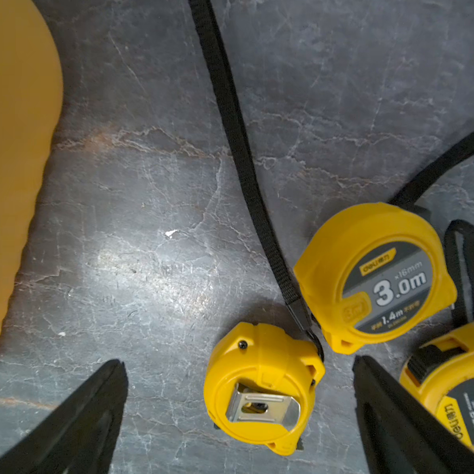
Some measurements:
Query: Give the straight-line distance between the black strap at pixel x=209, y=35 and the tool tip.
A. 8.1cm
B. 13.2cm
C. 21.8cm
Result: B
